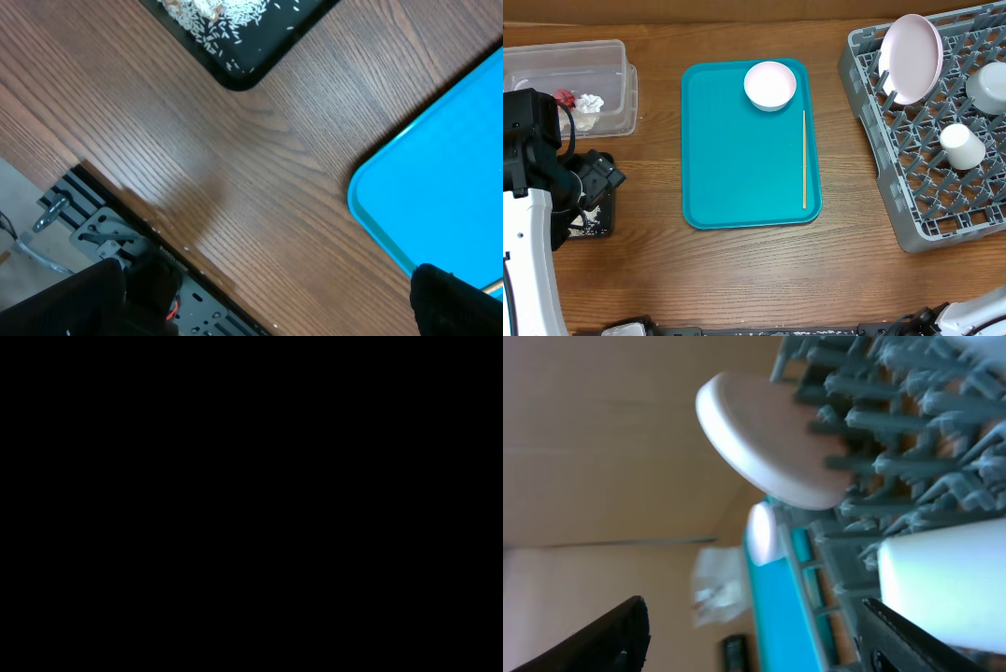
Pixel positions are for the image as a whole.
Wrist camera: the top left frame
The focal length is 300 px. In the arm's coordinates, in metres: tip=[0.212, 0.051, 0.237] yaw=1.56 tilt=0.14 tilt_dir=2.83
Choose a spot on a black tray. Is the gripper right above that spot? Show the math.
Black tray: at (240, 56)
Spot straight below the gripper: (259, 127)
Gap right in the image ≈ -0.019 m
Gap up in the image ≈ 0.073 m
Image right, in the arm's axes = (cos(yaw), sin(yaw)) = (cos(1.56), sin(1.56)) = (0.011, 1.000)
Image up, in the arm's axes = (-sin(yaw), cos(yaw)) = (-1.000, 0.011)
Move = gap right * image right + gap up * image up = -0.019 * (0.011, 1.000) + 0.073 * (-1.000, 0.011) = (-0.073, -0.018) m
Target = tip + move = (0.212, 0.051) + (-0.073, -0.018) = (0.139, 0.033) m
Length of the move = sqrt((-0.073)^2 + (-0.018)^2) = 0.075 m
Lined up (within 0.02 m)? 0.075 >= 0.02, so no
